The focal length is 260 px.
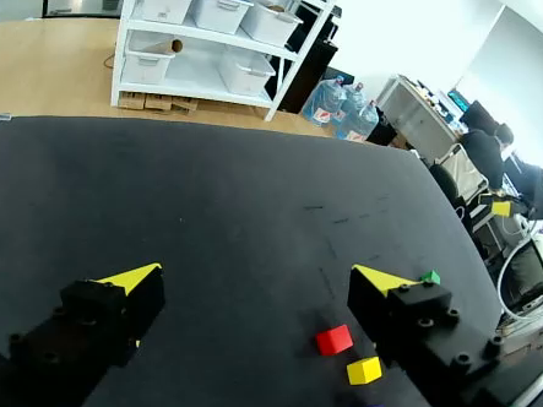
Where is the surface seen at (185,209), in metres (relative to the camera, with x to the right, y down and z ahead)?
(-0.109, 0.008, 0.318)

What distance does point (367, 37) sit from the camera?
1.988 m

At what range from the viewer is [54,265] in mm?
195

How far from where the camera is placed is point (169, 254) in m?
0.274

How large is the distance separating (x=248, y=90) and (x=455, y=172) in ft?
5.214

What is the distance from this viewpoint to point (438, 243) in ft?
1.850

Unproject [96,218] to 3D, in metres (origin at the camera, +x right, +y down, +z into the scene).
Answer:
(-0.202, 0.023, 0.250)

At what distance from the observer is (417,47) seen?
2.125 m

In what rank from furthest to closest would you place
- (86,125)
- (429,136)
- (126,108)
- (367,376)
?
1. (429,136)
2. (126,108)
3. (86,125)
4. (367,376)

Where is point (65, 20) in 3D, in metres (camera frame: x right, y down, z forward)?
(-2.258, -1.944, 1.584)

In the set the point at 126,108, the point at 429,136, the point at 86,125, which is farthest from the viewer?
the point at 429,136

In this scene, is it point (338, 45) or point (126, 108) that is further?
point (338, 45)

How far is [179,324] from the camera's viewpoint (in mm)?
234

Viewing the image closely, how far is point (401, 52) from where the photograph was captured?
2.168 meters

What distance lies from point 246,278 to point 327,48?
72.15 inches

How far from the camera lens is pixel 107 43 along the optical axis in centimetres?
160.4

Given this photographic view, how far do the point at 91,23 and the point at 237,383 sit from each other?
122.51 inches

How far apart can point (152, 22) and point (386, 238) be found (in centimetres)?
137.6

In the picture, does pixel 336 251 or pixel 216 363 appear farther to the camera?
pixel 336 251

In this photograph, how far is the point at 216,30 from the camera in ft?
3.782

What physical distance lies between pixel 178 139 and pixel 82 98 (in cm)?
141.6

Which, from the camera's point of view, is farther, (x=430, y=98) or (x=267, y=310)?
(x=430, y=98)

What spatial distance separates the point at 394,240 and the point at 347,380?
0.299 metres
